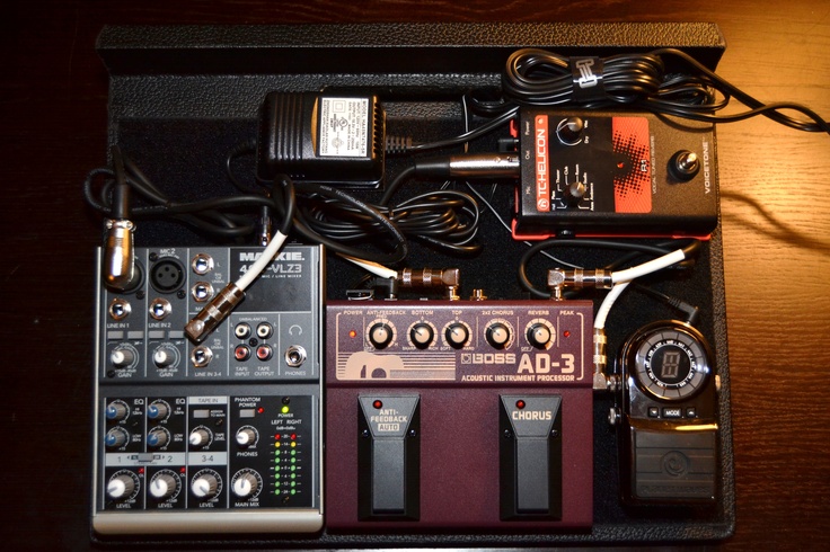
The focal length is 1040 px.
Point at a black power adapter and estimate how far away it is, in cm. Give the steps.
Location: (323, 139)
Edge pixels: (259, 132), (382, 144)
Apparent size = √((382 − 259)² + (144 − 132)²) = 124 px
Real size ≈ 9.8 cm
Depth = focal length × real size ÷ apparent size = 1040 × 9.8 ÷ 124 = 82.2 cm
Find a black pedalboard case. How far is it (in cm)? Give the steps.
Location: (334, 379)
Edge pixels: (108, 140), (731, 509)
Apparent size = √((731 − 108)² + (509 − 140)²) = 724 px
Real size ≈ 55.4 cm
Depth = focal length × real size ÷ apparent size = 1040 × 55.4 ÷ 724 = 79.6 cm
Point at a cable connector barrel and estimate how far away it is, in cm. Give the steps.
Location: (118, 254)
Edge pixels: (117, 288), (120, 219)
Apparent size = √((120 − 117)² + (288 − 219)²) = 69 px
Real size ≈ 5.2 cm
Depth = focal length × real size ÷ apparent size = 1040 × 5.2 ÷ 69 = 78.4 cm
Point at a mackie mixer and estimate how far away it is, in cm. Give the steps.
Location: (210, 397)
Edge pixels: (190, 532), (232, 248)
Apparent size = √((232 − 190)² + (532 − 248)²) = 287 px
Real size ≈ 21.9 cm
Depth = focal length × real size ÷ apparent size = 1040 × 21.9 ÷ 287 = 79.4 cm
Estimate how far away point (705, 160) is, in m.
0.831
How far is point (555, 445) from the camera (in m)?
0.783
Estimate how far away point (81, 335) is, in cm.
89.5
